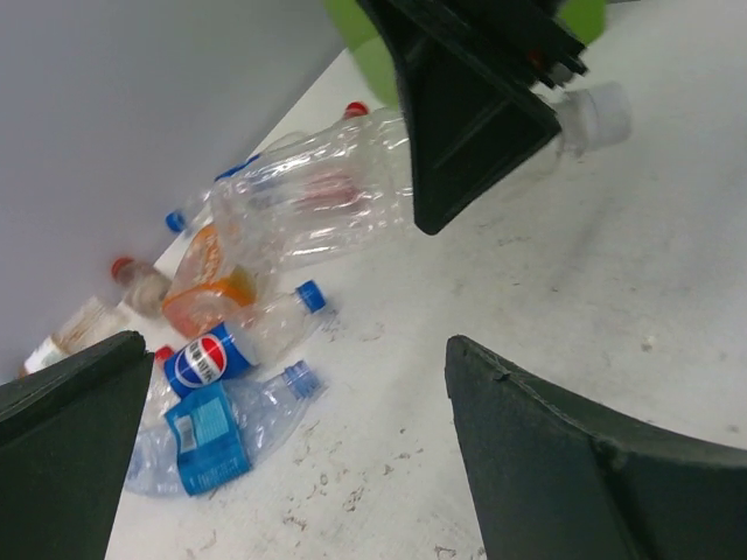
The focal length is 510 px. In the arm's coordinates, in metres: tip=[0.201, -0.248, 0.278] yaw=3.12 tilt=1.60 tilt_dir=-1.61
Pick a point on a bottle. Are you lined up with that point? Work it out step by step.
Bottle: at (229, 425)
Where the gripper would land, going straight down: (480, 555)
Offset right in the picture ≈ -0.200 m
Offset up in the picture ≈ 0.125 m
Picture right, in the arm's axes = (cos(yaw), sin(yaw)) = (cos(3.12), sin(3.12)) = (-1.000, 0.022)
Picture up, in the arm's axes = (-sin(yaw), cos(yaw)) = (-0.022, -1.000)
Move = offset right × picture right + offset up × picture up = -0.200 × (-1.000, 0.022) + 0.125 × (-0.022, -1.000) = (0.197, -0.129) m
Target = tip + move = (0.201, -0.248) + (0.197, -0.129) = (0.398, -0.377) m
Length of the move = √(0.197² + (-0.129)²) = 0.235 m
Lined up (within 0.02 m)? 0.235 ≥ 0.02, so no
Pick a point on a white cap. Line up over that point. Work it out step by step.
White cap: at (600, 102)
Where the gripper would land, going straight down: (480, 555)
Offset right in the picture ≈ 0.116 m
Offset up in the picture ≈ 0.101 m
Picture right, in the arm's axes = (cos(yaw), sin(yaw)) = (cos(3.12), sin(3.12)) = (-1.000, 0.022)
Picture up, in the arm's axes = (-sin(yaw), cos(yaw)) = (-0.022, -1.000)
Move = offset right × picture right + offset up × picture up = 0.116 × (-1.000, 0.022) + 0.101 × (-0.022, -1.000) = (-0.118, -0.098) m
Target = tip + move = (0.201, -0.248) + (-0.118, -0.098) = (0.083, -0.346) m
Length of the move = √((-0.118)² + (-0.098)²) = 0.153 m
Lined up before moving (within 0.02 m)? 0.153 ≥ 0.02, so no
